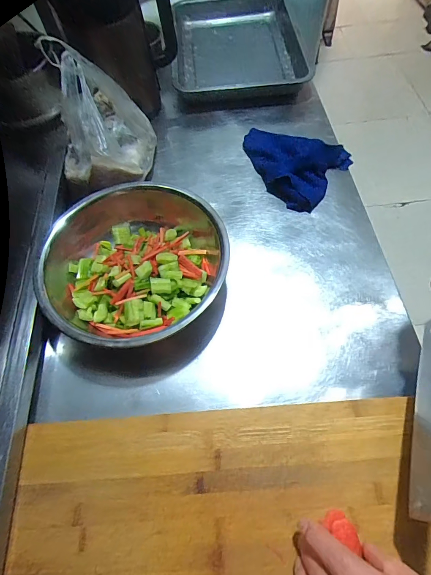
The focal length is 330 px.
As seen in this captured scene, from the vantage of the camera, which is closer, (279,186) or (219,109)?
(279,186)

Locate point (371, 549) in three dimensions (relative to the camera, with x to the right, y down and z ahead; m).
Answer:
(0.147, 0.248, 0.313)

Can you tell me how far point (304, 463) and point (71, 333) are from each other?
309 millimetres

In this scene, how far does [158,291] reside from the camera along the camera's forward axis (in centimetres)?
45.1

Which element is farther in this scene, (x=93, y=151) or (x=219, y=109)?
(x=219, y=109)

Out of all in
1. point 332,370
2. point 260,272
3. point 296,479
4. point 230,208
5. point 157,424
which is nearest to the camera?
point 296,479

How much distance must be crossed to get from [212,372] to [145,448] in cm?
12.1

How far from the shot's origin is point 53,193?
565 millimetres

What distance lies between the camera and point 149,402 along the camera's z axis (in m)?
0.425

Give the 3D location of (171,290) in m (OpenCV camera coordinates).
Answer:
(-0.060, 0.004, 0.458)

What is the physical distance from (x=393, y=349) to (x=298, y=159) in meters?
0.350

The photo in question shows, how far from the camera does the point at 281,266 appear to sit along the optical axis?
0.519 m

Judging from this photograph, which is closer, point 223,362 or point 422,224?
point 223,362

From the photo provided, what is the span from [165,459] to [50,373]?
0.663 ft

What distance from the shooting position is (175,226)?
1.785 ft

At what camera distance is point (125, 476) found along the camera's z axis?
0.371 metres

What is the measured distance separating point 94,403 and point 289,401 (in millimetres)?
252

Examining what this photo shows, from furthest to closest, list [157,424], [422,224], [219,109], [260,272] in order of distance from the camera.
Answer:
[422,224], [219,109], [260,272], [157,424]

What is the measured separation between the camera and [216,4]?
986mm

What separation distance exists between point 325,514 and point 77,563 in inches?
10.13

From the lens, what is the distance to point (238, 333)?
468 millimetres

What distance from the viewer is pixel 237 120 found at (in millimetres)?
710

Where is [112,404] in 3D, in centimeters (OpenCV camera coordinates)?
(-13.4, 15.2, 43.0)
